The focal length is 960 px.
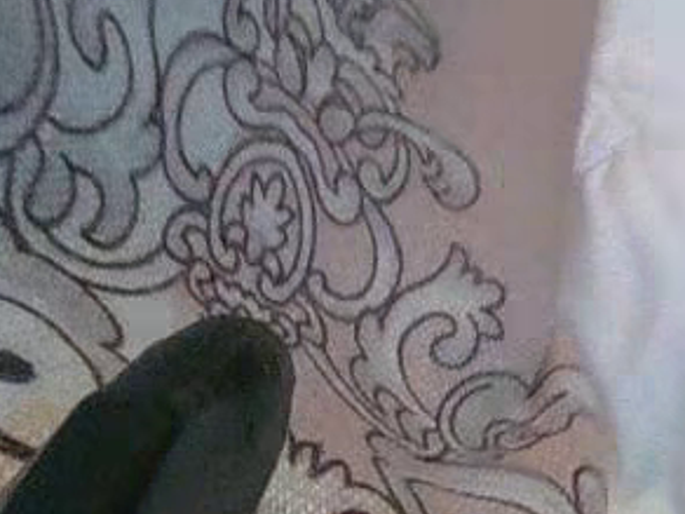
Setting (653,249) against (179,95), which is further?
(653,249)

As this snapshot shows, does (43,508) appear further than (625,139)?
No

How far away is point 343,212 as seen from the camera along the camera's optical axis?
21.5 centimetres

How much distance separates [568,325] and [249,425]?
16.4 centimetres

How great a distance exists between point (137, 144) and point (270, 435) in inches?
3.17

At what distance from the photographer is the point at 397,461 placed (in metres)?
0.175

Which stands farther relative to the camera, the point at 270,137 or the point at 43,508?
the point at 270,137

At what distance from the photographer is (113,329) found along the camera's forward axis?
0.149m

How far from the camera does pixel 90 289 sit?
0.492ft

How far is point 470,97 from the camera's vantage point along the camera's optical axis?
0.264 metres

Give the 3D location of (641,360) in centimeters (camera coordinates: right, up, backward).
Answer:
(7.8, -2.7, -24.3)

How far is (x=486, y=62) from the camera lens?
27.6cm

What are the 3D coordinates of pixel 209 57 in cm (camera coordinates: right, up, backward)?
(-2.4, 3.8, -18.8)

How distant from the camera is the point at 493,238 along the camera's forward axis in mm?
242

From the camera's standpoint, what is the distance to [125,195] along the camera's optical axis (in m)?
0.164

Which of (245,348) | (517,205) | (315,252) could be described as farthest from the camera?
(517,205)

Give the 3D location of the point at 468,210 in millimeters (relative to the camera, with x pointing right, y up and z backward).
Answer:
(32, 12, -242)

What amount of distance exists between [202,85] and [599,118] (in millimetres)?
153

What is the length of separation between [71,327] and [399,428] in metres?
0.069

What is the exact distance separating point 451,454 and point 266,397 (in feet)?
0.325

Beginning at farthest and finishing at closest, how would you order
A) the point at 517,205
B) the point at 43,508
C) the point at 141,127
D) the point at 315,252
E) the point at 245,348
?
the point at 517,205 > the point at 315,252 > the point at 141,127 > the point at 245,348 > the point at 43,508

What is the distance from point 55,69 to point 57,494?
3.80 inches

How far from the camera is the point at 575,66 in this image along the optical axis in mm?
305
